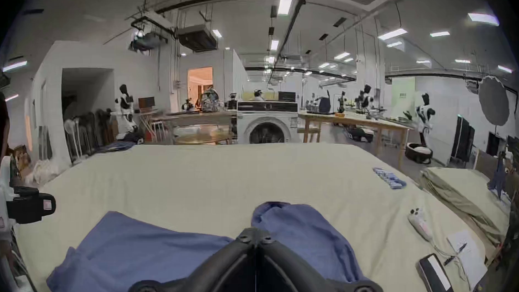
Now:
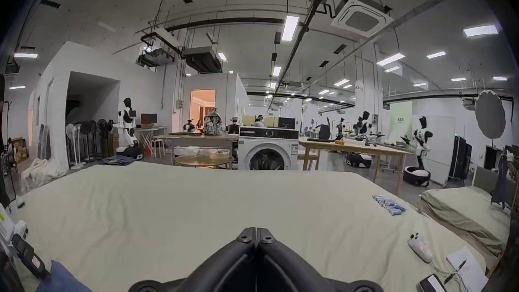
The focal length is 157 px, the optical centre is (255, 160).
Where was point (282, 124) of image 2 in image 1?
[282, 98]
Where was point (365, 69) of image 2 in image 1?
[366, 43]
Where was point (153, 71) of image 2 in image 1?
[147, 55]
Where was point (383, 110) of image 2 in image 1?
[385, 85]
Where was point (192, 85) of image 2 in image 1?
[188, 65]
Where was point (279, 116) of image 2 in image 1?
[279, 91]
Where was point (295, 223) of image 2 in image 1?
[293, 194]
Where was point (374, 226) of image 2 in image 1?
[374, 199]
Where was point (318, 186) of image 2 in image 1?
[318, 158]
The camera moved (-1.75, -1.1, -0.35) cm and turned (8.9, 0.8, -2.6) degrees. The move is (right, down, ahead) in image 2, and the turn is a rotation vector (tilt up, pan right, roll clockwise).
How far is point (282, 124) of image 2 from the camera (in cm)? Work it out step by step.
Match in image 1: (282, 98)
Lens distortion: small
Corrected for the turn = (282, 98) rotated by (-8.9, -0.8, 2.6) degrees = (281, 126)
Parallax in y = 126 - 124 = 2 px, too small to triangulate
Depth by eye ~ 800.7 cm
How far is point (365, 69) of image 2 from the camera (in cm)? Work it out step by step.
Match in image 1: (366, 43)
Lens distortion: too large to triangulate
Depth by eye ~ 490.3 cm
